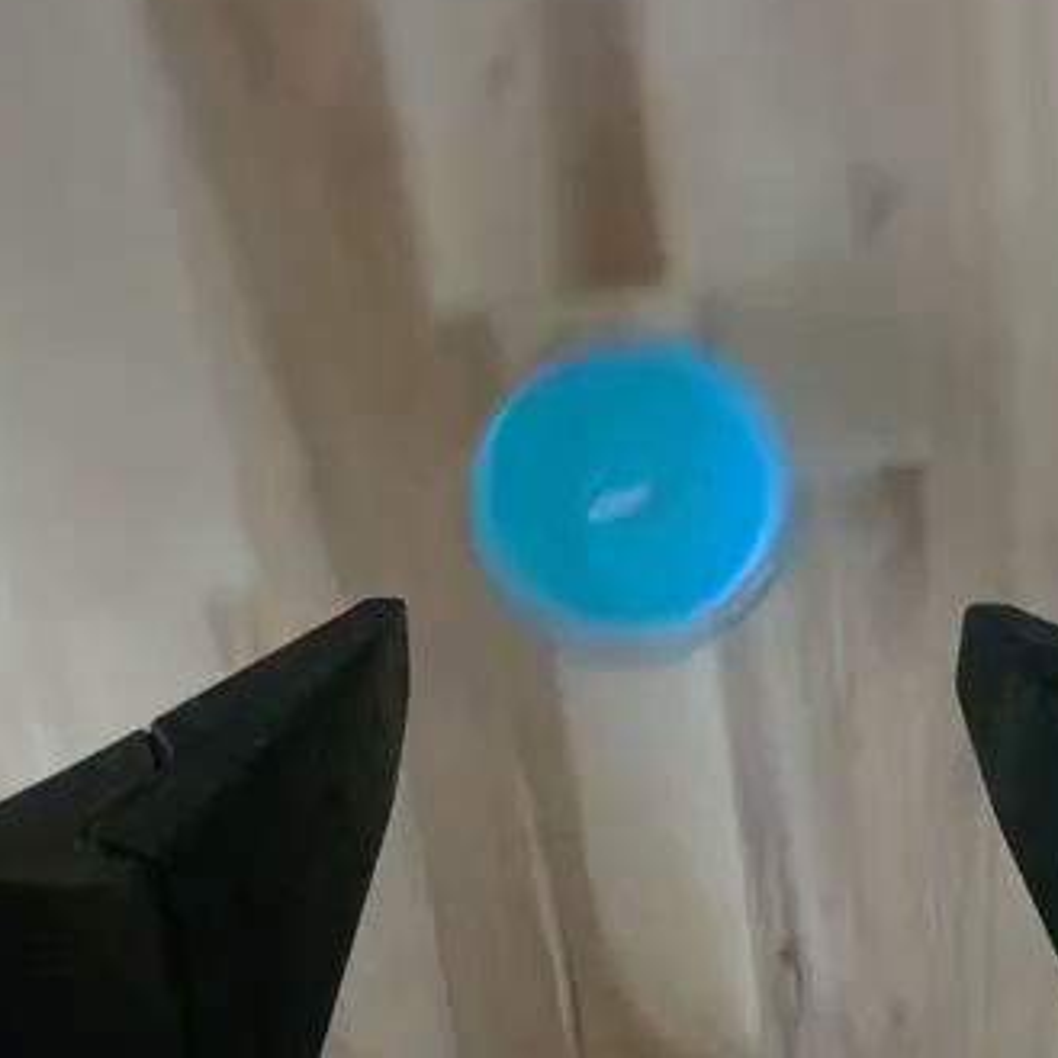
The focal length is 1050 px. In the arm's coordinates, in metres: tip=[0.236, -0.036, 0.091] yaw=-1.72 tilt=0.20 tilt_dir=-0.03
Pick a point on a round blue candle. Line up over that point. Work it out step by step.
Round blue candle: pixel (628, 503)
Where the gripper would land: (668, 548)
Gap right in the image ≈ -0.007 m
Gap up in the image ≈ 0.007 m
Image right, in the arm's axes = (cos(yaw), sin(yaw)) = (cos(-1.72), sin(-1.72)) = (-0.149, -0.989)
Image up, in the arm's axes = (-sin(yaw), cos(yaw)) = (0.989, -0.149)
Move = gap right × image right + gap up × image up = -0.007 × (-0.149, -0.989) + 0.007 × (0.989, -0.149) = (0.008, 0.006) m
Target = tip + move = (0.236, -0.036) + (0.008, 0.006) = (0.244, -0.030) m
Length of the move = √(0.008² + 0.006²) = 0.010 m
Lined up before the move (within 0.02 m)? 0.010 < 0.02, so yes
